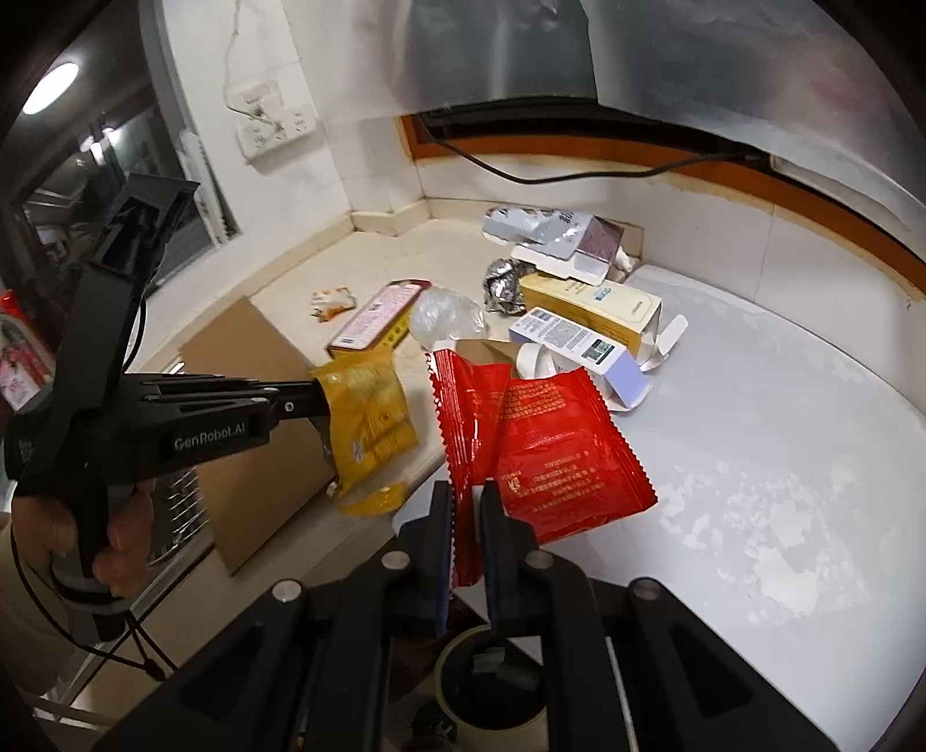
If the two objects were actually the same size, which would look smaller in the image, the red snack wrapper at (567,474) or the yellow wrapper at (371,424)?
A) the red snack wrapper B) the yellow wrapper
B
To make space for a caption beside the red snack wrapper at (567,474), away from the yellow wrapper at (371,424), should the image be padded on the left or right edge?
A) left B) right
B
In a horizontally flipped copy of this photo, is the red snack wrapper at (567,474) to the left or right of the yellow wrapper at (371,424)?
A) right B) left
B
